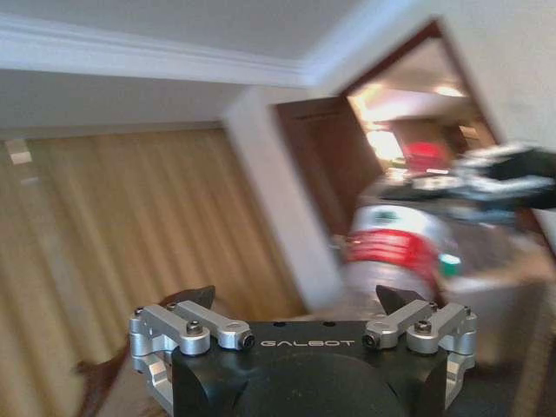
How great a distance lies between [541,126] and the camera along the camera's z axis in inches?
78.75

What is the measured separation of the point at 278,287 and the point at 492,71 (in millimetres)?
2250

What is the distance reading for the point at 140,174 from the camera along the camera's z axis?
2.596m

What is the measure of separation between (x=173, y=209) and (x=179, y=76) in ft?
3.364

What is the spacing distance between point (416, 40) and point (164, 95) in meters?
1.758

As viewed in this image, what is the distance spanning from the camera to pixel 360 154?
2.665 metres

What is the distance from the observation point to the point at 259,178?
268.2cm

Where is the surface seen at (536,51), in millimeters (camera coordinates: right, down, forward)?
(1473, -927, 1949)

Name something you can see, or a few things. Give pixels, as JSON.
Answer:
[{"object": "bottle", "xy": [395, 248]}]

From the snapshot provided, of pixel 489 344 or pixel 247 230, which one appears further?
pixel 247 230

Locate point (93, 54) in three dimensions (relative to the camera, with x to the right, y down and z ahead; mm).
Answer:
(-965, -823, 1757)

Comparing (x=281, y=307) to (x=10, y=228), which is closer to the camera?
(x=10, y=228)

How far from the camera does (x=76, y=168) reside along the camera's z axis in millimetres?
2314

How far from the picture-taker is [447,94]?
2398 millimetres

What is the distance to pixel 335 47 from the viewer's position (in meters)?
2.784

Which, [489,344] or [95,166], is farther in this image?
[95,166]

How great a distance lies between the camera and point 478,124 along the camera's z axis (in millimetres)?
2229

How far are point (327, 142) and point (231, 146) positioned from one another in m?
1.094
